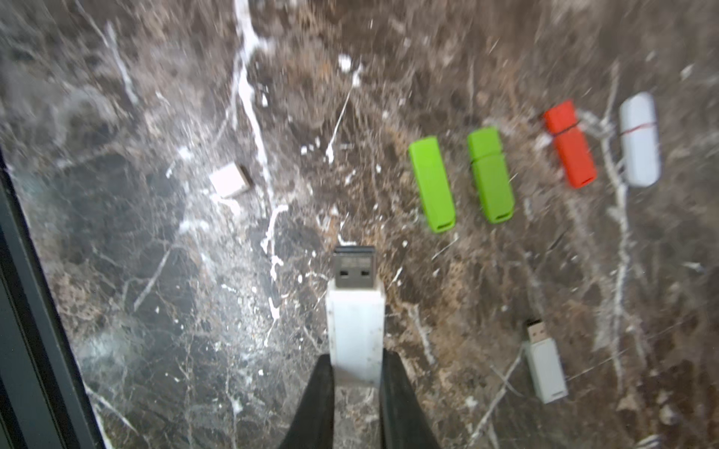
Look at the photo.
- Would the centre of the photo get closer to the small white cap at (x=228, y=180) if the small white cap at (x=228, y=180) were nudged slightly rightward?
- yes
- Suppose the white usb drive at (x=540, y=348) slid a tiny bit right within the picture. Would its on-screen distance from the small white cap at (x=228, y=180) grow?
- yes
- If the image were cropped to keep only x < width / 2, would the white usb drive at (x=540, y=348) be cut out?
- yes
- After mirroring the image left-to-right, which would appear higher, the red drive at (x=560, y=117) or the white usb drive at (x=540, y=348)?
- the red drive
